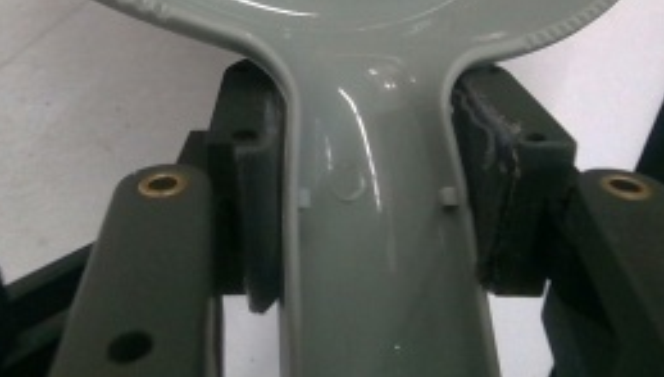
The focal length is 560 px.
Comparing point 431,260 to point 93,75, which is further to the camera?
point 93,75

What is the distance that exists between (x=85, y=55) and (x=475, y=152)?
0.463 feet

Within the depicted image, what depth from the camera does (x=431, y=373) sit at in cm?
8.0

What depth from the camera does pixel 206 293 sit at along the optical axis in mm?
61

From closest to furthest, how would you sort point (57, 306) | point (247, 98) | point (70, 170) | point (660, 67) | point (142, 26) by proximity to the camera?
point (57, 306) < point (247, 98) < point (70, 170) < point (142, 26) < point (660, 67)

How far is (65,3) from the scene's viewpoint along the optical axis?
18.3 centimetres

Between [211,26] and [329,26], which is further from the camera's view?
[329,26]

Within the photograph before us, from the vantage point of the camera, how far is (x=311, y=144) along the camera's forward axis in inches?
3.73

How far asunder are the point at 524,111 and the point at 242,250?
0.050 metres

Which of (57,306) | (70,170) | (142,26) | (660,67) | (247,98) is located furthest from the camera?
(660,67)

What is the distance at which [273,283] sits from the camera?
87 mm

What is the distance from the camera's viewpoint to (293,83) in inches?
3.73

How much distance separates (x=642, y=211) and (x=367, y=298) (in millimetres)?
40

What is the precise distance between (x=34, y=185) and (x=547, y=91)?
0.188 meters

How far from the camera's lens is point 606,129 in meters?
0.223

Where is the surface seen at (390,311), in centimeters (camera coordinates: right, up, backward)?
(0.9, -1.8, -8.3)

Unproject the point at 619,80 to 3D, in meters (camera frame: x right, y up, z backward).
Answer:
(0.122, 0.046, -0.234)

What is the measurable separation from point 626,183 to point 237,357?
0.114m

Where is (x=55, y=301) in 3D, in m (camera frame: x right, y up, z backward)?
(-0.036, -0.015, -0.073)

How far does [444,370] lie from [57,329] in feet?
0.168

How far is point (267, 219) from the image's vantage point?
8.4cm

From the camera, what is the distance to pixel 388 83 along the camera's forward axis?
0.328ft

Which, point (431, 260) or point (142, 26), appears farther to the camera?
point (142, 26)
